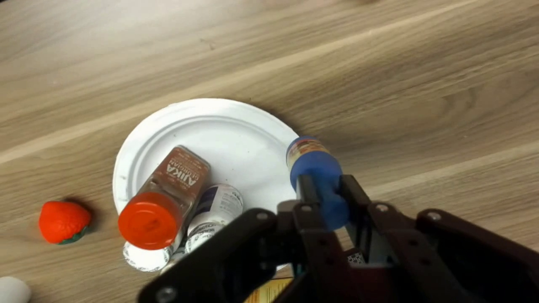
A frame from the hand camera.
Q1. Rotate the picture so its left edge becomes the top. Is the red-capped spice jar at pixel 156,213 now above or below the blue bottle at pixel 311,161?
A1. Above

Q2. If I crop a thin strip at a time from the right side, which of the red-capped spice jar at pixel 156,213 or the blue bottle at pixel 311,161 stays in the picture longer?
A2. The red-capped spice jar

Q3. Which side of the photo, bottom or top, should a crop start from so that the blue bottle at pixel 311,161 disappears before the red-capped spice jar at pixel 156,213?
A3. Top

Q4. Suppose the wrist-camera picture is spun 180 degrees. Of the blue bottle at pixel 311,161 or the red-capped spice jar at pixel 156,213, which ends up closer to the image's bottom?
A4. The blue bottle

